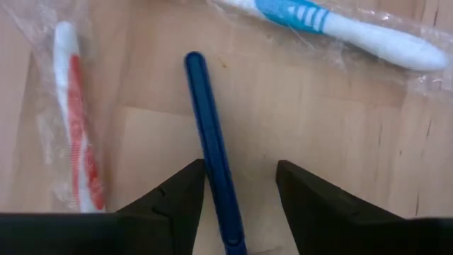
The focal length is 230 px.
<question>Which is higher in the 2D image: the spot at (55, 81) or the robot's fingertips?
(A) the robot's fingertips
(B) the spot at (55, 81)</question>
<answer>B</answer>
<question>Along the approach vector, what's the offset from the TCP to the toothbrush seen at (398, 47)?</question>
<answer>0.9 cm</answer>
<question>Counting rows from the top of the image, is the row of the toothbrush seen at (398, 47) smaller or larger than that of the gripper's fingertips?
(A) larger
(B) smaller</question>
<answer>B</answer>
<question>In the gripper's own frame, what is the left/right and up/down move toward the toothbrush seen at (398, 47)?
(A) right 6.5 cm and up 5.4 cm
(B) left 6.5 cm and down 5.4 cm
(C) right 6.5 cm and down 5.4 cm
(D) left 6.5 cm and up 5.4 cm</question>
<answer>A</answer>
